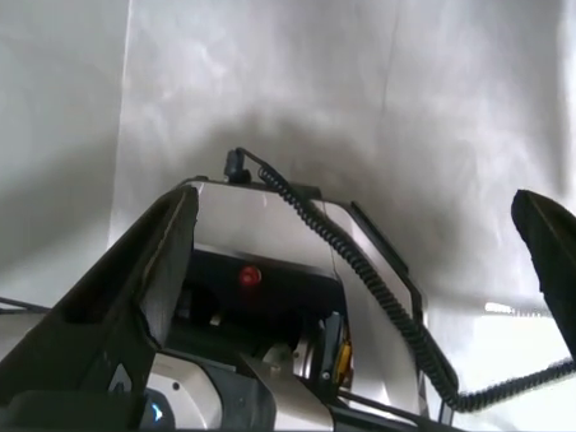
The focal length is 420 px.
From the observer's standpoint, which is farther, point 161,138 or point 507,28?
point 161,138

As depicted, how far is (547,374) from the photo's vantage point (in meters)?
0.68

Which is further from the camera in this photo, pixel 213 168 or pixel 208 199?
pixel 213 168

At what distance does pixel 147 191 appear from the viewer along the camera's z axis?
94.6 centimetres

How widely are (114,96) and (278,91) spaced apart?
36.5 centimetres

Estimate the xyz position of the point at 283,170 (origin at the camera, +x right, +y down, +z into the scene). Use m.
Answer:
(-0.006, -0.089, 0.822)

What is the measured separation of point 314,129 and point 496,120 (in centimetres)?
32.3

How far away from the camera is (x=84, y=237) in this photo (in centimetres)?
93.9

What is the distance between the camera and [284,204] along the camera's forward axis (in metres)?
0.55

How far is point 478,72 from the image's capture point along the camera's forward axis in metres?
0.69

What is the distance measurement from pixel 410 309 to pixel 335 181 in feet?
1.12

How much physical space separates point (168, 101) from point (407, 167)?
1.679ft

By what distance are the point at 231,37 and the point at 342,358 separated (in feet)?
2.10

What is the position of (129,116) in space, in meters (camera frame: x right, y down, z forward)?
(-0.338, -0.215, 0.942)

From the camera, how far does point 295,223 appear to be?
0.55 metres

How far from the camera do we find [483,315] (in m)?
0.71

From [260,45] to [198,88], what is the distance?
0.16 m

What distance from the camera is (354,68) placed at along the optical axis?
2.494ft

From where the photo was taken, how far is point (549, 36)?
64.4cm

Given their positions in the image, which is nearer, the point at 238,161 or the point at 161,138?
the point at 238,161

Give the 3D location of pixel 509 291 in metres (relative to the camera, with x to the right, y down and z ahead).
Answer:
(0.382, 0.130, 0.695)
